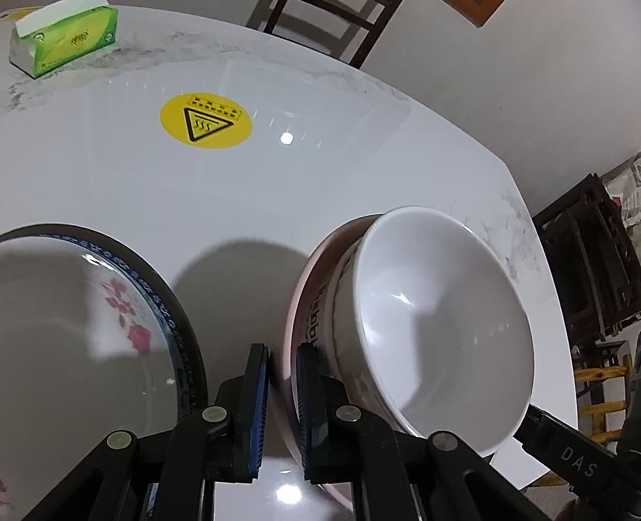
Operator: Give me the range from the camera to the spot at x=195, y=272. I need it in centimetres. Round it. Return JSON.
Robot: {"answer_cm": 21}
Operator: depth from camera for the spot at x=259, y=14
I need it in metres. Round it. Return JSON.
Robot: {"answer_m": 0.83}
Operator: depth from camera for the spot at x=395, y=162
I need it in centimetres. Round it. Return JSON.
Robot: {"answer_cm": 41}
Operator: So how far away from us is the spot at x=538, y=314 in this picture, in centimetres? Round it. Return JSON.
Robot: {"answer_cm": 44}
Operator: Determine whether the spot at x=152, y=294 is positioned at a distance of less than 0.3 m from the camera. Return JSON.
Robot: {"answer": true}
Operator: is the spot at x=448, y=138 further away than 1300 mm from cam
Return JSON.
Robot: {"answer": false}
